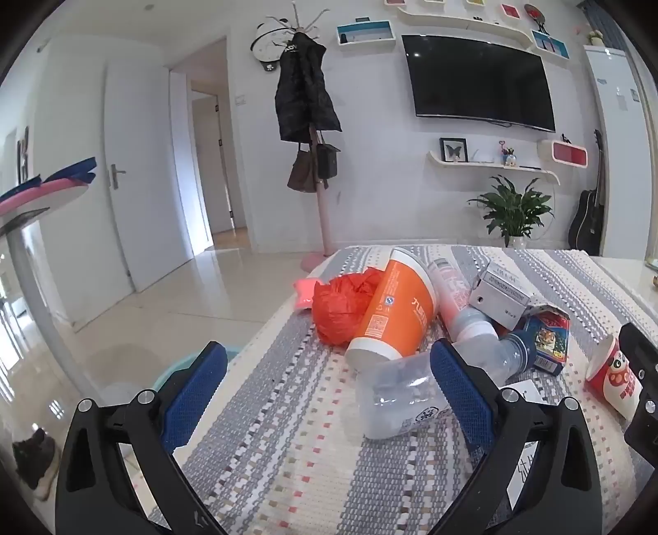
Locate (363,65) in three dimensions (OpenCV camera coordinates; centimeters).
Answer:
(22.9, -138.6, 126.9)

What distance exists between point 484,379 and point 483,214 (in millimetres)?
1768

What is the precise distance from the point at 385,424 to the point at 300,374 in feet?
0.378

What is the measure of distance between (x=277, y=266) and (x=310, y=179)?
0.646 m

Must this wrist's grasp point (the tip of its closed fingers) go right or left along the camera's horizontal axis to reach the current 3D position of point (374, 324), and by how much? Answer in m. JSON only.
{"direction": "right", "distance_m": 0.036}

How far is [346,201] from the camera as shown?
5.569ft

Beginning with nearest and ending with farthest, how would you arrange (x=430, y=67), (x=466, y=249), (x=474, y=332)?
(x=474, y=332)
(x=466, y=249)
(x=430, y=67)

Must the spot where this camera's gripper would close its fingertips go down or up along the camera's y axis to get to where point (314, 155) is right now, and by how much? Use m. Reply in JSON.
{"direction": "up", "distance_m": 0.700}

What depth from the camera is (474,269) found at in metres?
0.396

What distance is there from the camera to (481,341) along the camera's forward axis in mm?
178

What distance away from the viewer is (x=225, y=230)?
3.328 metres

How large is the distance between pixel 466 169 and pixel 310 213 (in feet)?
3.746

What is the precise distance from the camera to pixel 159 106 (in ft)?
5.150

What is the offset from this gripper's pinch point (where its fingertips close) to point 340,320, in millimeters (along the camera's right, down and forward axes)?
(11, 12, 114)

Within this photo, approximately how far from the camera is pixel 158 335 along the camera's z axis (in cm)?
101.8

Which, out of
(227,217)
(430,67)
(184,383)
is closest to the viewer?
(184,383)

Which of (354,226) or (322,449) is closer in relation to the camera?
(322,449)

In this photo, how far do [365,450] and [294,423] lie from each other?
61 millimetres

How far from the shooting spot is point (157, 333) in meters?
1.034

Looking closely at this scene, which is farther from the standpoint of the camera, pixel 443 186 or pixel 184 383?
pixel 443 186

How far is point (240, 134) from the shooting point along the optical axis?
166.3cm

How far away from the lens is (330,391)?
207 mm

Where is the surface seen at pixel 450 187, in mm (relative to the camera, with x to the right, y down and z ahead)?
(800, -558, 1475)

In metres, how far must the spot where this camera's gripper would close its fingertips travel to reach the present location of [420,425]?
0.095

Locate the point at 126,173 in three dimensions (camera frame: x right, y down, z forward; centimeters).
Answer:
(-157.9, -76.5, 138.1)

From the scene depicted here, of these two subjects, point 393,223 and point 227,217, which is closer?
point 393,223

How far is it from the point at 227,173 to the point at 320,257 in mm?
2326
